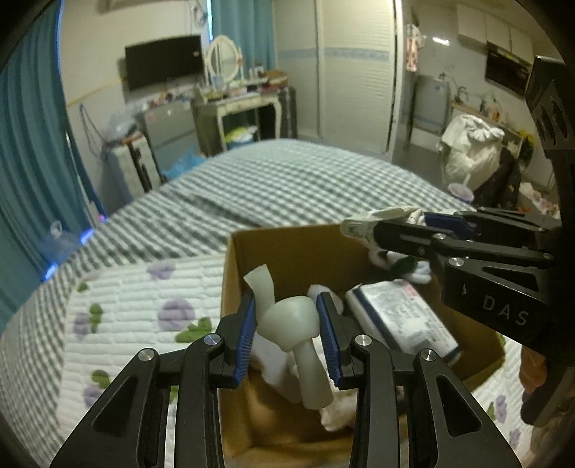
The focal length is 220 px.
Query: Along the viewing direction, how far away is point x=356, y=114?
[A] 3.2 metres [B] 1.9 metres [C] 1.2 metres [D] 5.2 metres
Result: B
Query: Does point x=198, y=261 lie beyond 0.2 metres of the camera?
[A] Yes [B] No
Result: A
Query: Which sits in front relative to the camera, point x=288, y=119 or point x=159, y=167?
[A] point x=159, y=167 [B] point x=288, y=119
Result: A
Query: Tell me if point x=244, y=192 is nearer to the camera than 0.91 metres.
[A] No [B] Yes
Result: B
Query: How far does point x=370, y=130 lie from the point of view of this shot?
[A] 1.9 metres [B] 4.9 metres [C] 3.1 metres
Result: A
